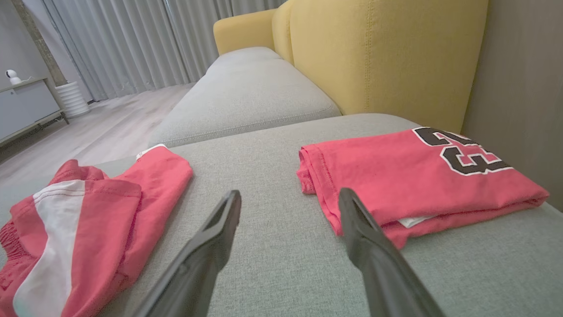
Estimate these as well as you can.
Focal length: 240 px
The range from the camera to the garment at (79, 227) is 20.4 centimeters.
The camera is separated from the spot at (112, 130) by 209.6 centimeters.
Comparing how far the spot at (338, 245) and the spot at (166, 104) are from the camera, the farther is the spot at (166, 104).
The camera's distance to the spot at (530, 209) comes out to 22.2 centimeters.
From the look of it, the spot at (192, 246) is 7.4 centimeters from the camera.
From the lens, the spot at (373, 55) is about 56.0 centimeters away.
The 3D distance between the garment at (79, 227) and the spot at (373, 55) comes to 59.9 centimeters.
